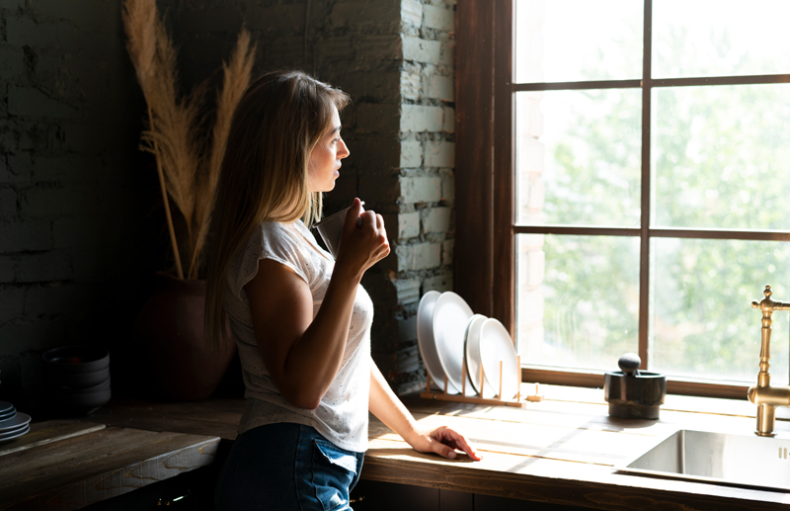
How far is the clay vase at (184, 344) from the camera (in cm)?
223.2
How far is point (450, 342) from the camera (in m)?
2.371
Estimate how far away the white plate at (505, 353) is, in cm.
236.3
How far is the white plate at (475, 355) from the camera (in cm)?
227.5
